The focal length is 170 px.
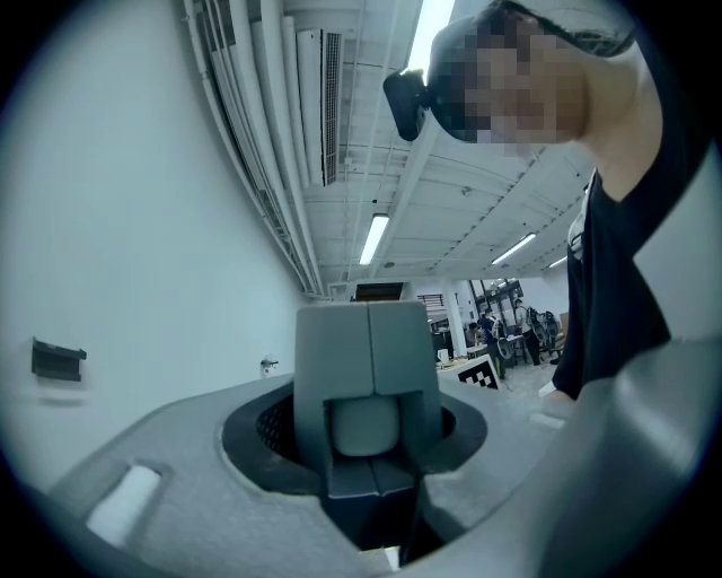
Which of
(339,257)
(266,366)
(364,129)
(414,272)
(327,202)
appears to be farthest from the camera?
(414,272)

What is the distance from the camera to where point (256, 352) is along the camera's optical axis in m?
1.506

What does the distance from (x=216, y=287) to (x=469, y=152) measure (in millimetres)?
2659

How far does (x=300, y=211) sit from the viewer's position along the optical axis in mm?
1654

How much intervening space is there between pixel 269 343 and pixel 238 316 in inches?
28.31

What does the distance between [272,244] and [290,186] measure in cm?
93.7

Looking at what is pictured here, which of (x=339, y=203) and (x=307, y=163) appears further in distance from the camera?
(x=339, y=203)

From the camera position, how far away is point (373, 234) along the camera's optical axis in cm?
213.6

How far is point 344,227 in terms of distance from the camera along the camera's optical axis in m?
2.486

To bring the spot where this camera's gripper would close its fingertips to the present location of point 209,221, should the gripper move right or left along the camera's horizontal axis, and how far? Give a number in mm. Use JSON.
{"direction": "left", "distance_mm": 1008}

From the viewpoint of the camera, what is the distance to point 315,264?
9.026ft

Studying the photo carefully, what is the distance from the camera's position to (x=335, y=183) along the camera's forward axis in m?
1.756

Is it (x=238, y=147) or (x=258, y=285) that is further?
(x=258, y=285)

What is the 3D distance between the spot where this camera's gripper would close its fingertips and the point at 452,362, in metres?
3.301

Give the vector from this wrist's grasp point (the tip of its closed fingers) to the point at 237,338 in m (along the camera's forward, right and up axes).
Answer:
(1.104, -0.988, -0.368)

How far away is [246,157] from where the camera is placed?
3.520 feet

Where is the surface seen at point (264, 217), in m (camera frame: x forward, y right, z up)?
(1.587, -0.956, 0.730)

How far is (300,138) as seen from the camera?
1.037m

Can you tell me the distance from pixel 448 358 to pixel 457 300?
2147 millimetres

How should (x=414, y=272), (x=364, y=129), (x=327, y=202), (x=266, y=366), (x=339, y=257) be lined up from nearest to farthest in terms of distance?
(x=364, y=129) < (x=266, y=366) < (x=327, y=202) < (x=339, y=257) < (x=414, y=272)

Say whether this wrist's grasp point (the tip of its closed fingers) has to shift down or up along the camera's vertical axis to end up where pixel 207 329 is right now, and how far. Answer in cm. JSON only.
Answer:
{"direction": "down", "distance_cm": 21.4}

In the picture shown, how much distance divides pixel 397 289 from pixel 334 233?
2.379 metres

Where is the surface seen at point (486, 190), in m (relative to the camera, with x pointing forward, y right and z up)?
(1.822, 1.791, 1.333)

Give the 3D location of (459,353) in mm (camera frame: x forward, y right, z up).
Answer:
(3467, 2399, -1554)

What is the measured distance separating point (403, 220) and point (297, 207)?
157.4cm

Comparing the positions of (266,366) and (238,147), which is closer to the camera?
(238,147)

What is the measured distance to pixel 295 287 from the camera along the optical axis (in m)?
3.266
